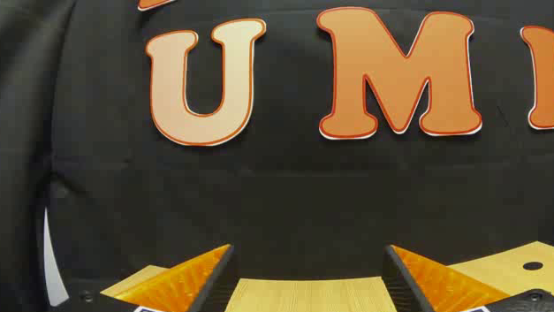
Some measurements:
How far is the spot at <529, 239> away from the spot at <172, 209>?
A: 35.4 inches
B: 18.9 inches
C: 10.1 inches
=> A
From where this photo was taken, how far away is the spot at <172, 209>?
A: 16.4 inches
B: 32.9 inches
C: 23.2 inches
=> C
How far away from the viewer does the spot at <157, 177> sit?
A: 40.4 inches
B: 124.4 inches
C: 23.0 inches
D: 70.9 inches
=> C
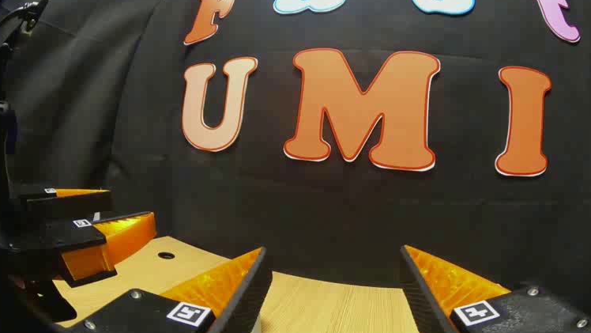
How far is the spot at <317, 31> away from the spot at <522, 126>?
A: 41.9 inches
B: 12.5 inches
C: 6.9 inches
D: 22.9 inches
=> D
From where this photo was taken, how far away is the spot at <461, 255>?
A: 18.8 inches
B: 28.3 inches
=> A
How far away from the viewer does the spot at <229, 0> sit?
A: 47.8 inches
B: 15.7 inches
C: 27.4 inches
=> C
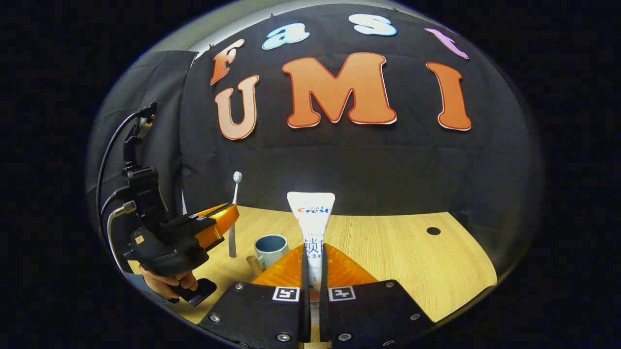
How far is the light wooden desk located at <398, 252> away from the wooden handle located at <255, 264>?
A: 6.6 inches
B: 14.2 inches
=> B
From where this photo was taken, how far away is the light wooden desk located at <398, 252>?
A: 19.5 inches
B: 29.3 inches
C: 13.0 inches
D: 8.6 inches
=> C
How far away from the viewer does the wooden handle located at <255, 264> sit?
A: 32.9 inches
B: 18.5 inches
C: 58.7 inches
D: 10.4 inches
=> D
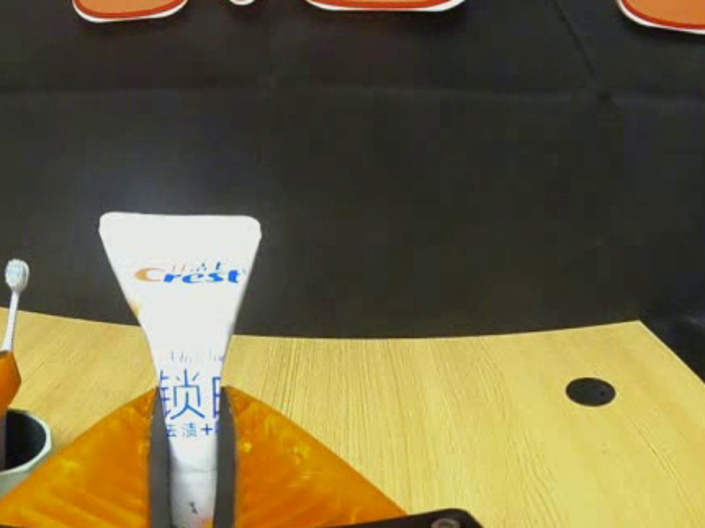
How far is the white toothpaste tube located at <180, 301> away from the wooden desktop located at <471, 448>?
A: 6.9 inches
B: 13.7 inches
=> B
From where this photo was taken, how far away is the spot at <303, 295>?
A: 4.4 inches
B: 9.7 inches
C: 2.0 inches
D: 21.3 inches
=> D
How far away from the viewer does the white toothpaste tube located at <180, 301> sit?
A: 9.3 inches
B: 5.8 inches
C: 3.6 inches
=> B
